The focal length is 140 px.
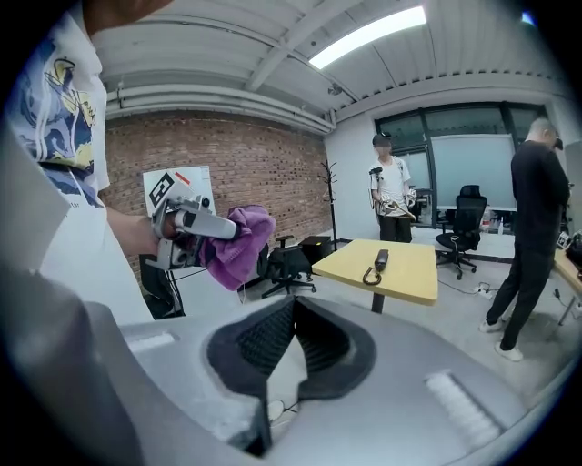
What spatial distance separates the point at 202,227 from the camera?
0.150 metres

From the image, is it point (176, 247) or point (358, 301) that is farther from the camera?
point (358, 301)

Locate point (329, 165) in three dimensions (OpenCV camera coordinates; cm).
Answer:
(75.1, -138.3, 275.6)

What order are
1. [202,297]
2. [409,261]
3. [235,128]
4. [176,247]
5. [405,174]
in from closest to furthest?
[176,247] → [409,261] → [202,297] → [405,174] → [235,128]

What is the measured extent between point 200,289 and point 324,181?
266.6 cm

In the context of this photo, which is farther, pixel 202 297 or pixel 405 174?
pixel 405 174

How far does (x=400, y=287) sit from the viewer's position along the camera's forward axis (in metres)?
0.425

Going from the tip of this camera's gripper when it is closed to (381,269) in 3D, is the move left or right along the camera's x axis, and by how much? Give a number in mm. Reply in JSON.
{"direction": "right", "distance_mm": 416}

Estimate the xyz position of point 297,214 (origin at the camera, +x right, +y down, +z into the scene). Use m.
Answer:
(0.047, -0.249, 2.328)

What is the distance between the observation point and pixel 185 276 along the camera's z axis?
33.47 inches

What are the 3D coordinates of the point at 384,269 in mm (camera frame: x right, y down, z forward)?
(424, 196, 567)

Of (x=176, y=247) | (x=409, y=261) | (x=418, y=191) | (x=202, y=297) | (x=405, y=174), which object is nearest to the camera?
(x=176, y=247)

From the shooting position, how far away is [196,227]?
15.0cm

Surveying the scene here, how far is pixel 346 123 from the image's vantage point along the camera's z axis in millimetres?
2208

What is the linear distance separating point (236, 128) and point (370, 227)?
277.4 centimetres

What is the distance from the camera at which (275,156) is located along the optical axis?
1932 millimetres

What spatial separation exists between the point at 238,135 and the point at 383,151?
1746 mm

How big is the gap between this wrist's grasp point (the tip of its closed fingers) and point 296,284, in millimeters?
1530

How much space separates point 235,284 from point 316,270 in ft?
1.933

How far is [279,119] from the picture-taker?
70.35 inches

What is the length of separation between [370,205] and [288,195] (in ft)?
5.024

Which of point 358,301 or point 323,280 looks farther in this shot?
point 323,280

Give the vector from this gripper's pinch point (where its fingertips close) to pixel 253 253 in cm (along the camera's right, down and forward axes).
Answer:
(-4.9, -2.0, 7.1)

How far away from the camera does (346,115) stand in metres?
2.055

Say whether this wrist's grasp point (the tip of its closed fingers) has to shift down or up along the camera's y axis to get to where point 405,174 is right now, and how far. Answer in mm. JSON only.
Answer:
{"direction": "up", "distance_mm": 628}

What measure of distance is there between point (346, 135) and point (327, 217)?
173.5 centimetres

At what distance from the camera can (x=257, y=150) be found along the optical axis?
1740 mm
